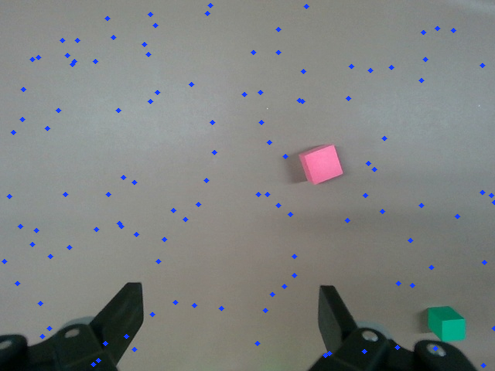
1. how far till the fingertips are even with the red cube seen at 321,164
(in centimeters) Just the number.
40.9
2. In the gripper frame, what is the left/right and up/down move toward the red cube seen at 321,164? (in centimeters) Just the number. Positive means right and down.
[14.4, -7.3]
